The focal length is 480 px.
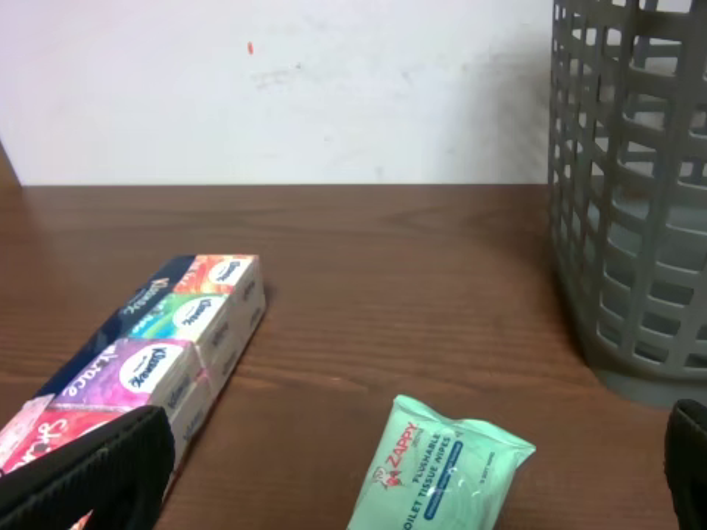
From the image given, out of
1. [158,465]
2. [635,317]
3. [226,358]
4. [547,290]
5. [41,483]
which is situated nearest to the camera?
[41,483]

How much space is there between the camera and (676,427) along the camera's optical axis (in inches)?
3.11

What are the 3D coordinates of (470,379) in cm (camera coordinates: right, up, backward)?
(8.2, -7.9, -32.5)

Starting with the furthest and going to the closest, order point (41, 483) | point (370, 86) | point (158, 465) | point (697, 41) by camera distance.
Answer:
1. point (370, 86)
2. point (697, 41)
3. point (158, 465)
4. point (41, 483)

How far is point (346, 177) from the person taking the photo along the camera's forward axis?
628 millimetres

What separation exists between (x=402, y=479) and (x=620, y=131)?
20.0 centimetres

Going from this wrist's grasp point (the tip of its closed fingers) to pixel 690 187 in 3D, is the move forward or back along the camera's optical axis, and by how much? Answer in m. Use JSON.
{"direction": "forward", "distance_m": 0.100}

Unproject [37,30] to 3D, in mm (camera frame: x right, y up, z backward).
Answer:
(-367, 275, -593)

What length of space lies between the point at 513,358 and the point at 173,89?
512 millimetres

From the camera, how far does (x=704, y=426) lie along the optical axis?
2.83 inches

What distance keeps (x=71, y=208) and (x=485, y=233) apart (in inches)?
19.95

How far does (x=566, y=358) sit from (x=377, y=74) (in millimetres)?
384

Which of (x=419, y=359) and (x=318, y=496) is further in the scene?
(x=419, y=359)

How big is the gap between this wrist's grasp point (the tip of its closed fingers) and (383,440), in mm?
179

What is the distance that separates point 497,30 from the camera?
0.51 metres

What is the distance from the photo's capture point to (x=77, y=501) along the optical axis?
7.3 cm

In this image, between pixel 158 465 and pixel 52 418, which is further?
pixel 52 418

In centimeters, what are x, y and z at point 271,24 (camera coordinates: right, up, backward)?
(-9.0, 27.0, -54.4)

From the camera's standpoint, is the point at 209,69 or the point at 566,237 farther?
the point at 209,69

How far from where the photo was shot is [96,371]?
0.915ft

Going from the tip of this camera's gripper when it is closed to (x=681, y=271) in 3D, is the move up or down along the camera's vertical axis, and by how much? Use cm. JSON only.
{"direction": "up", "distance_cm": 3.1}

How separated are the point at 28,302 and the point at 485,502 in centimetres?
42.9

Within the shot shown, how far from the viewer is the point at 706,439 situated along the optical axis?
0.226 feet

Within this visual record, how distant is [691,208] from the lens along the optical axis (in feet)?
0.72

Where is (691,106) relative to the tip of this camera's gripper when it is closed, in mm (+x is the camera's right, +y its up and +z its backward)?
(127, 98, -84)

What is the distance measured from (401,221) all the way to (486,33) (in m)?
0.23

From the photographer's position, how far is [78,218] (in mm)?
599
